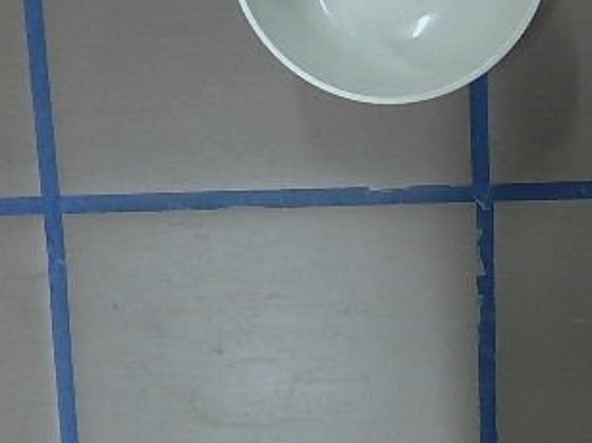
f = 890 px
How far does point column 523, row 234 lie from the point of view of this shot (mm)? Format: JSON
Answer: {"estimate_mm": 487}
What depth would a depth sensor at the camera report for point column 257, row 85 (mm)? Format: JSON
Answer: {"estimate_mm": 500}
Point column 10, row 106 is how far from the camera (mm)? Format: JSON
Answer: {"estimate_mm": 517}
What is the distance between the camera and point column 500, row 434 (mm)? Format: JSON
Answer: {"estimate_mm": 501}
